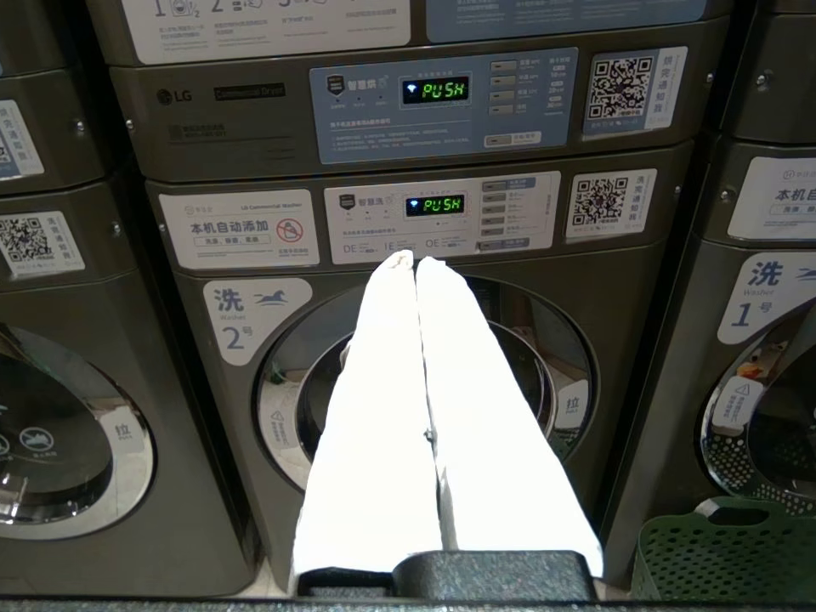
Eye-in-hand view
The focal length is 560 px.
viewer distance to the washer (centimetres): 77.1
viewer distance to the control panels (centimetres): 61.2
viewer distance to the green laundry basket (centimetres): 104.9
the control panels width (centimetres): 10.3
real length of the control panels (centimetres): 28.2
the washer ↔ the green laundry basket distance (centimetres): 76.7
